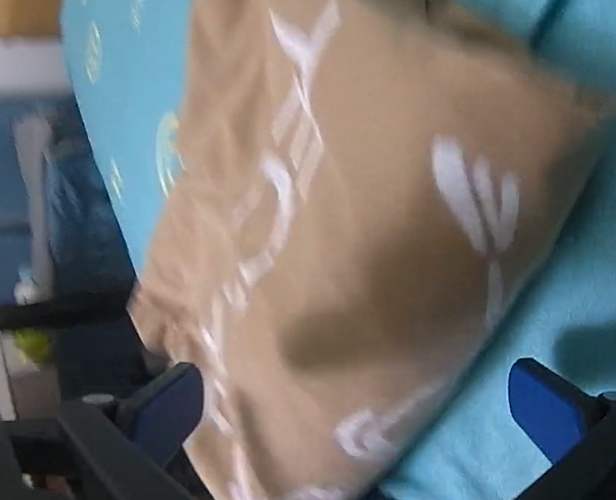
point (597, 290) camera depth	6.1 in.
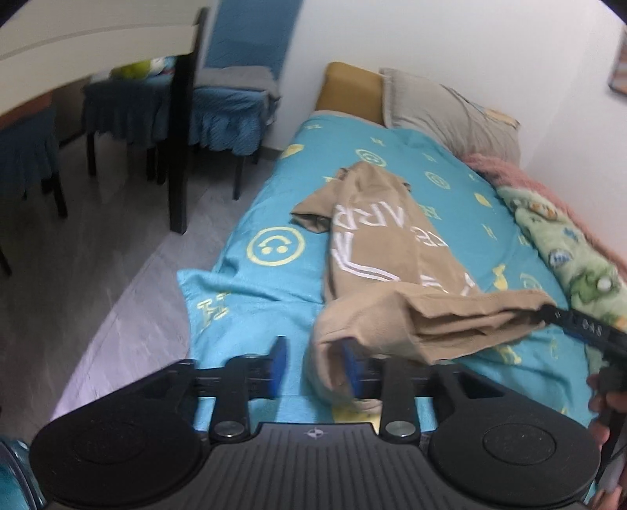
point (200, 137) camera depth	35.7 in.
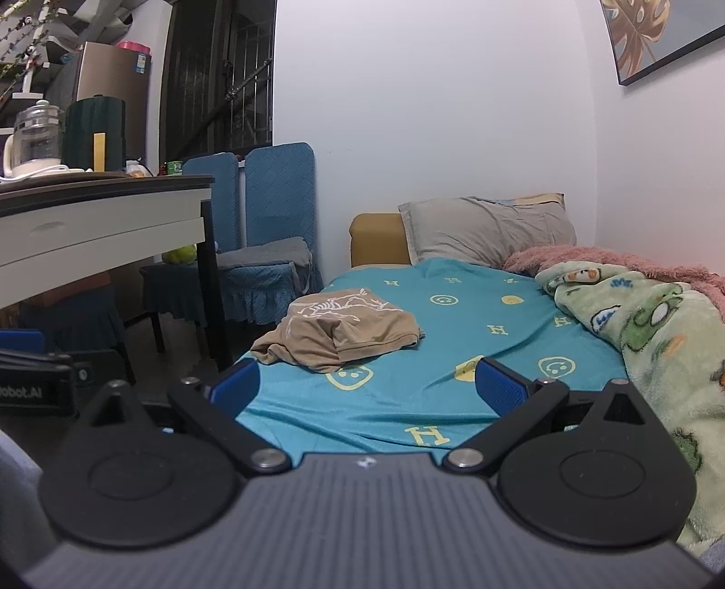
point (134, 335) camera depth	60.2 in.
